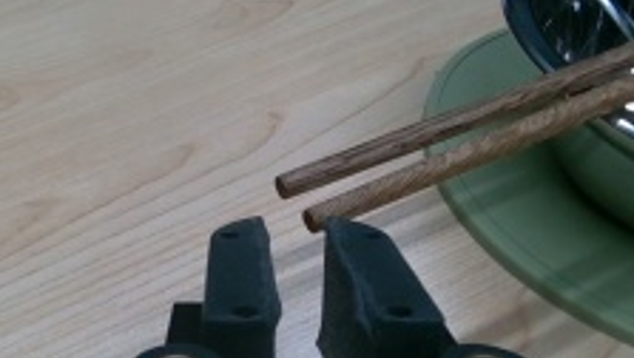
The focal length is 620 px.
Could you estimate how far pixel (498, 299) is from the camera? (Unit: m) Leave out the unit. 0.166
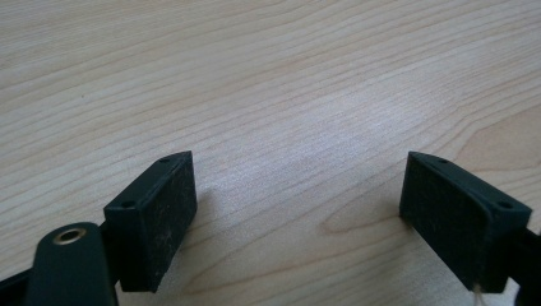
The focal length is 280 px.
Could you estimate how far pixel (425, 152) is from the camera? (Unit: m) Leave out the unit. 0.117
